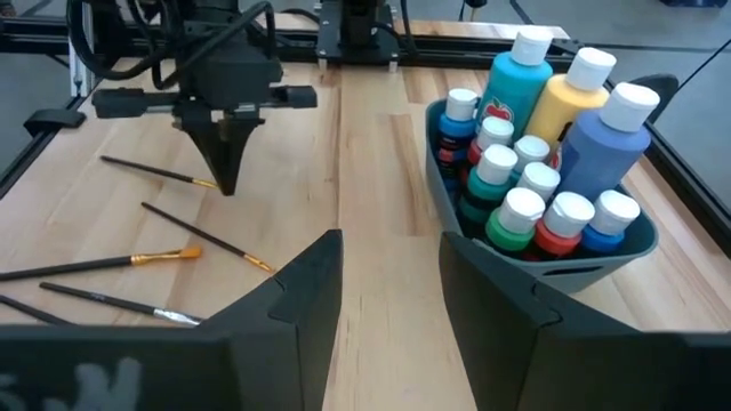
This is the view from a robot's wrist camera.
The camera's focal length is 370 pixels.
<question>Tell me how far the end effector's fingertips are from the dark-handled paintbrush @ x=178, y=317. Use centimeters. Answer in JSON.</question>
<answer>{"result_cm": 25.1}</answer>
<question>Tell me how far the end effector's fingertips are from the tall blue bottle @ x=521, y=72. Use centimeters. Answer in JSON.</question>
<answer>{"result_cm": 26.3}</answer>
